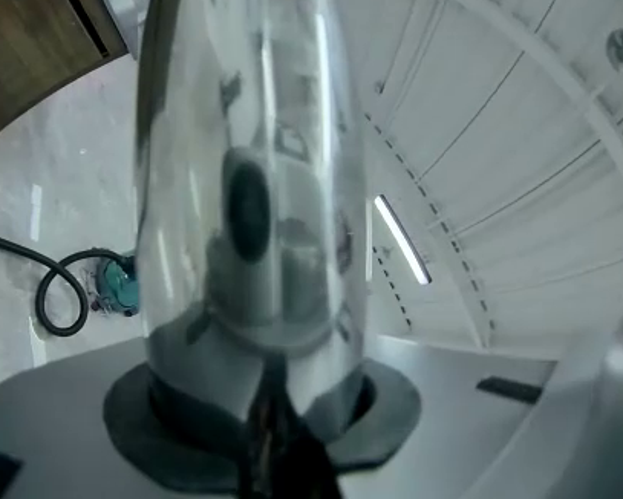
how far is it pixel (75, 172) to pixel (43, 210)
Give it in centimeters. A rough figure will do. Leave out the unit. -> 42
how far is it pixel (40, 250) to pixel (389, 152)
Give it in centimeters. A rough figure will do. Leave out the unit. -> 321
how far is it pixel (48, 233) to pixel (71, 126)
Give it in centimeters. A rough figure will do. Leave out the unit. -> 81
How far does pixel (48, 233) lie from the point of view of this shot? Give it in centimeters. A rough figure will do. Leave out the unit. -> 61
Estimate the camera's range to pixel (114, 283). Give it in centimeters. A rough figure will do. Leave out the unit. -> 89
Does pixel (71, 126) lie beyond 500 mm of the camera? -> Yes
